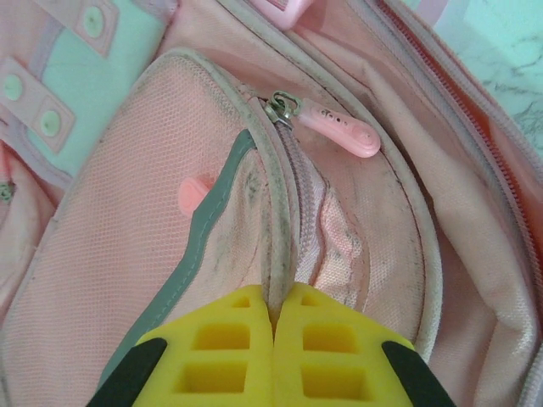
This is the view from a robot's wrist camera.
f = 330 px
[INFO] closer to camera (the spot at pixel (376, 91) vs the spot at pixel (103, 43)): the spot at pixel (376, 91)
[INFO] the spot at pixel (187, 102) z distance from camera: 5.3 in
[INFO] the spot at pixel (379, 117) depth (from camera): 5.1 in
[INFO] camera range to the spot at pixel (74, 291): 6.5 in
[INFO] lens-to-spot at pixel (344, 182) distance: 5.0 in
